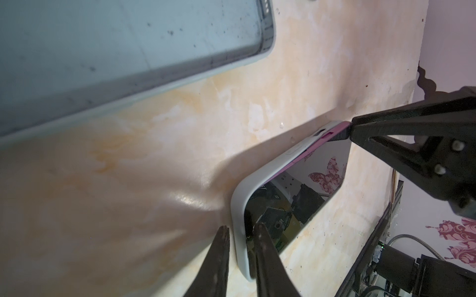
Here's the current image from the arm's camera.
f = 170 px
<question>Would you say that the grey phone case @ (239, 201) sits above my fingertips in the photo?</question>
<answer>Yes.</answer>
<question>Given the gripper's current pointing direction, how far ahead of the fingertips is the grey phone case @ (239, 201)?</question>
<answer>~0.8 centimetres.</answer>
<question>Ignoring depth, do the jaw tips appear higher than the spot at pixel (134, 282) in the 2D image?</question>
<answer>Yes.</answer>
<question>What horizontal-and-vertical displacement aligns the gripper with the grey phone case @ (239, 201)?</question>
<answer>Right by 0.0 centimetres; up by 1.8 centimetres.</answer>
